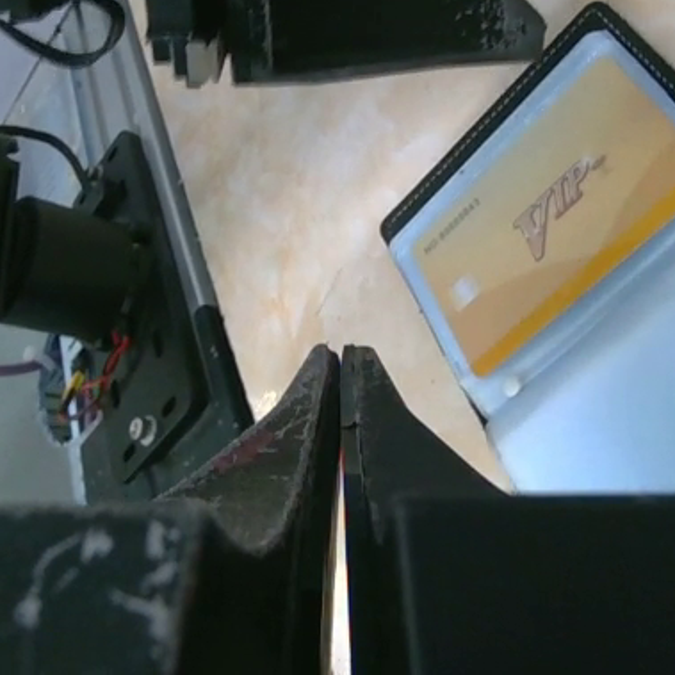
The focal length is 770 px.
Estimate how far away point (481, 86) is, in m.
0.264
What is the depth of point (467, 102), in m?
0.267
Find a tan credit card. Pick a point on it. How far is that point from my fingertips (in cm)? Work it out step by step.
Where the fingertips would meet: pixel (346, 359), depth ≈ 14.9 cm
Tan credit card: pixel (601, 175), depth ≈ 21.1 cm
Forward = object depth - fingertip depth = 21.1 - 14.9 = 6.2 cm
Right of the fingertips ≈ 6.8 cm
Down from the fingertips ≈ -4.2 cm
Straight-line distance = √(forward² + right² + down²) = √(6.2² + 6.8² + (-4.2)²) = 10.1 cm
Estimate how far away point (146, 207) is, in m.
0.403
